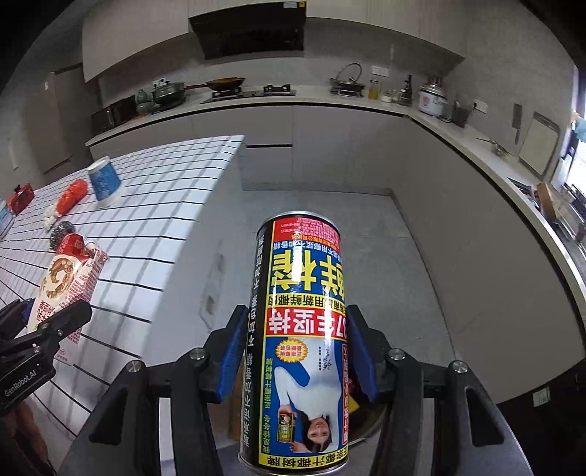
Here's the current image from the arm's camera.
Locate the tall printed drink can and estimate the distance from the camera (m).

(299,330), 0.09 metres

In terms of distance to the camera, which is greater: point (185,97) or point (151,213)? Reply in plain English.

Of the two, point (185,97) and point (151,213), the farther is point (185,97).

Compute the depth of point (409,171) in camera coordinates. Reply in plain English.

Point (409,171) lies at roughly 1.42 metres from the camera.

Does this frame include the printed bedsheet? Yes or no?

No

